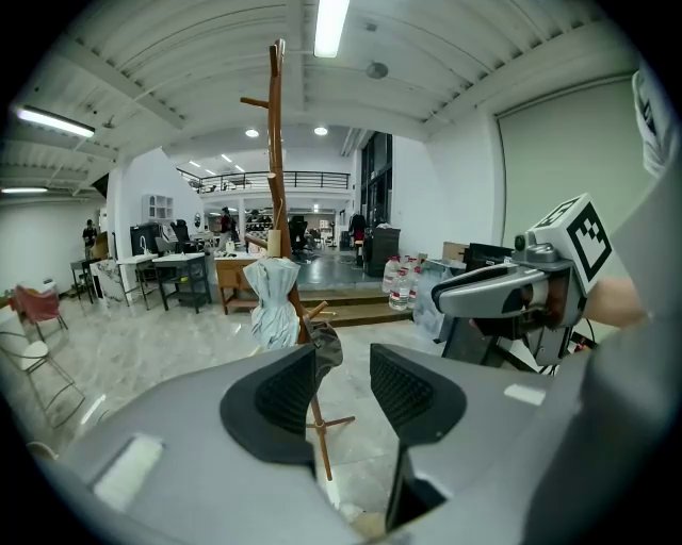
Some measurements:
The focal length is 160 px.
Looking through the camera, the umbrella seen at (274, 301) is about 32.6 cm away.
In camera coordinates, pixel (392, 229) has a depth of 255.1 cm.
Looking at pixel (457, 202) and pixel (327, 333), the camera sits closer to pixel (327, 333).
Along the camera's viewing axis, pixel (308, 271) is 295.5 cm out.
distance from pixel (457, 202) to the umbrella seen at (274, 301) is roughly 222.3 cm
From where the picture was taken, pixel (327, 349) is about 44.6 cm away.
